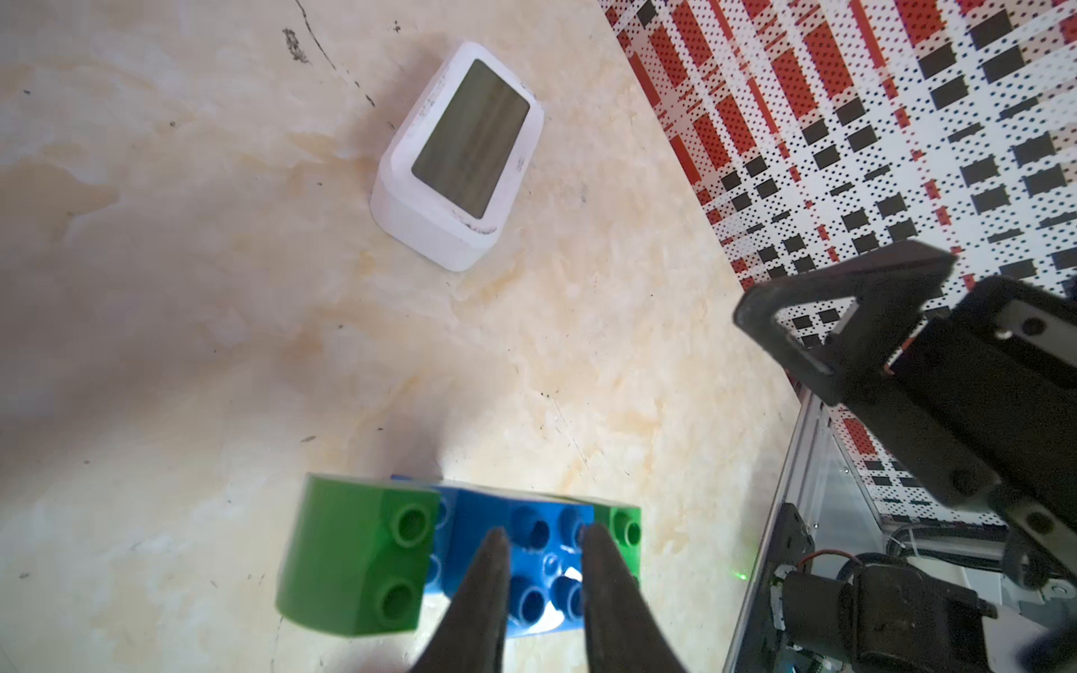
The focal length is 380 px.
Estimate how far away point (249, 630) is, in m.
0.165
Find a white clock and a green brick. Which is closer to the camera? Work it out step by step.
White clock: pixel (458, 155), depth ≈ 22.9 cm
Green brick: pixel (357, 559), depth ≈ 9.3 cm
Compare the depths: 9.3 < 22.9
Closer to the camera: green brick
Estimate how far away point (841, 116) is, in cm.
40.8
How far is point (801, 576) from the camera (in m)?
0.373
